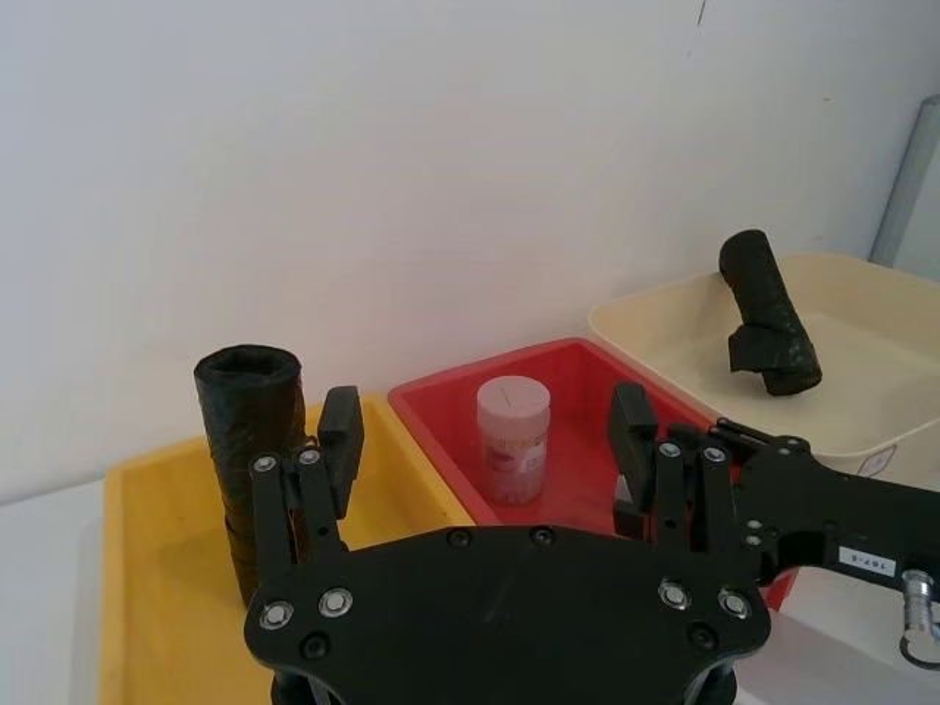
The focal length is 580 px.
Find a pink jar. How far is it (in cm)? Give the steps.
Pixel: (514, 414)
Edges: (514, 376), (514, 504)
Apparent size = 504 - 376 = 128 px
Physical size ~ 9.4 cm
Distance from the camera = focal length * physical size / apparent size = 580 * 9.4 / 128 = 42.6 cm
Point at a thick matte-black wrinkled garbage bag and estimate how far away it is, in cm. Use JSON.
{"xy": [771, 345], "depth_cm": 50.2}
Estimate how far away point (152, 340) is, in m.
0.41
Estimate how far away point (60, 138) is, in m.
0.34
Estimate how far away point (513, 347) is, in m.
0.59
